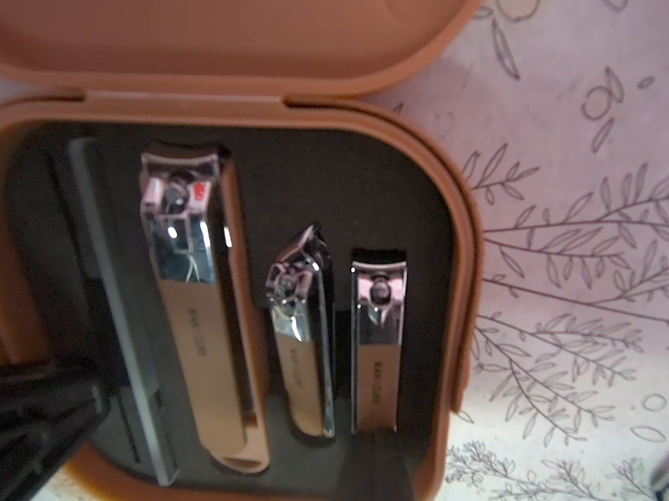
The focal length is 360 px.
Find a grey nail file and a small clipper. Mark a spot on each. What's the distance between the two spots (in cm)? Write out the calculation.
Grey nail file: pixel (83, 150), depth: about 7.1 cm
Small clipper: pixel (298, 286), depth: about 7.9 cm
Difference across the image: about 4.9 cm
Depth difference = 7.9 - 7.1 = 0.8 cm
Distance = sqrt(difference across the image^2 + depth difference^2) = sqrt(4.9^2 + 0.8^2) = 5.0 cm
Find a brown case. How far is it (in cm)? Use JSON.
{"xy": [235, 36], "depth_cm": 6.9}
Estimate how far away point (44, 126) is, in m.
0.07
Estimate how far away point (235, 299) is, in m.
0.08
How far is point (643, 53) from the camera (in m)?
0.07
